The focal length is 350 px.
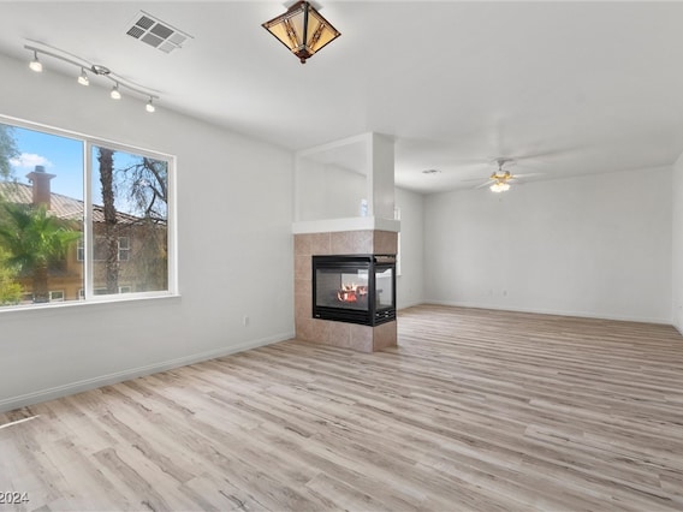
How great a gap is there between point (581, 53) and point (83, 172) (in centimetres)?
462

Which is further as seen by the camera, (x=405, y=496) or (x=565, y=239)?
(x=565, y=239)

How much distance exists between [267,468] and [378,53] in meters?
3.13

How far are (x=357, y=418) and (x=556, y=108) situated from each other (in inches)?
153

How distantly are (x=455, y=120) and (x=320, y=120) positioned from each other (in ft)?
5.44

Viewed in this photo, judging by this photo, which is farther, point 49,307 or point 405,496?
point 49,307

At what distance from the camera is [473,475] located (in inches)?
80.6

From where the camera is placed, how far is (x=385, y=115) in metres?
4.21

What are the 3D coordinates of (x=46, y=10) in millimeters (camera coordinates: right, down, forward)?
(-2012, -1677, 2432)

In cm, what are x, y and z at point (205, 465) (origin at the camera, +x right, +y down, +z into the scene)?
(-84, 129, 218)

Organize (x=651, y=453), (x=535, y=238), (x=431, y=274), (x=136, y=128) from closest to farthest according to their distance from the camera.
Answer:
(x=651, y=453) < (x=136, y=128) < (x=535, y=238) < (x=431, y=274)

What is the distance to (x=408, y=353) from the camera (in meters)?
4.62

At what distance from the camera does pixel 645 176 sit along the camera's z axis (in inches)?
263

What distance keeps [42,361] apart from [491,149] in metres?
6.07

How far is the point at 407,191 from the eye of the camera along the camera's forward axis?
8725 mm

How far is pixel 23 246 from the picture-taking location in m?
3.17

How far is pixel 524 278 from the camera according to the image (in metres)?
7.94

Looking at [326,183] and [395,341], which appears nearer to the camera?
[395,341]

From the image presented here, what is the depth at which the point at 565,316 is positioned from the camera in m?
7.33

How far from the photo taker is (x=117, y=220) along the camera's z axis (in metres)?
3.80

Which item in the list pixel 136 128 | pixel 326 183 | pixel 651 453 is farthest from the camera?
pixel 326 183

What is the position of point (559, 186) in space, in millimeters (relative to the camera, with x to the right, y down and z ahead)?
(4680, -1481, 7520)

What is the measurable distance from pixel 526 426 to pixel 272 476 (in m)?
1.88
